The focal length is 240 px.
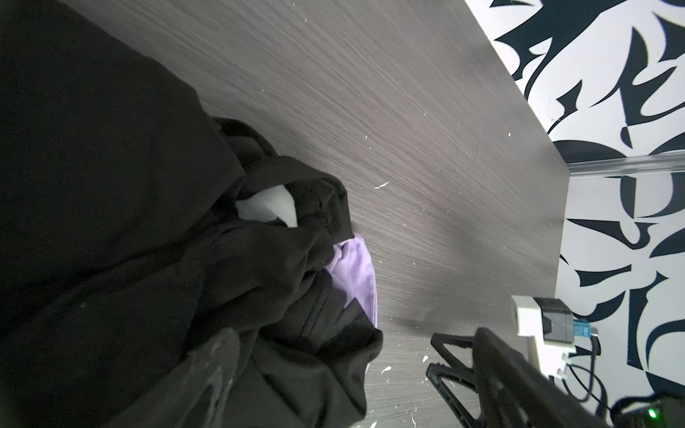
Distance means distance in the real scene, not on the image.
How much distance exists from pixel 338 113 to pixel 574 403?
0.25 m

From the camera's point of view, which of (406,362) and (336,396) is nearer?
(336,396)

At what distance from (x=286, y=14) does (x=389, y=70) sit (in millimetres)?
132

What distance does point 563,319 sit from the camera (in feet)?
0.74

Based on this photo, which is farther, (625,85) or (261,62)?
(625,85)

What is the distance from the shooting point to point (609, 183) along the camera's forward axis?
661 millimetres

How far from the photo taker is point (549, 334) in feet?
0.76

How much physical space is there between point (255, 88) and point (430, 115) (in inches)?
9.47

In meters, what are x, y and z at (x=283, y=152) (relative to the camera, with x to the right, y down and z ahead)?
(-0.054, -0.054, 0.225)

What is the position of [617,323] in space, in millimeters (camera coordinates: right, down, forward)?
(680, 255, 580)

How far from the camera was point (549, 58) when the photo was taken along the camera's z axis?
0.45 metres

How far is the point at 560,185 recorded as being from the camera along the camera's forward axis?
65.1cm

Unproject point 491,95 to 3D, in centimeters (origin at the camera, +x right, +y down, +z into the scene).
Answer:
(27.5, -20.5, 43.0)

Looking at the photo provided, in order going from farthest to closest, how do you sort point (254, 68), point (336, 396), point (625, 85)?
point (625, 85), point (254, 68), point (336, 396)

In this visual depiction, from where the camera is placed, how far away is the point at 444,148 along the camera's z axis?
35.7cm

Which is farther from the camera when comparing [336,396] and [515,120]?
[515,120]

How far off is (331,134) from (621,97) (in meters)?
0.66

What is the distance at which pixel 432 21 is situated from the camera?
33.5 cm

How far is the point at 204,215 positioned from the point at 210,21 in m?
0.16

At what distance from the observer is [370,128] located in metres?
0.28

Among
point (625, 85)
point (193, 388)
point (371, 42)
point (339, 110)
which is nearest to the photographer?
point (193, 388)

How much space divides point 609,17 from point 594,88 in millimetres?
158

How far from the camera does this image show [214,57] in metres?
0.19
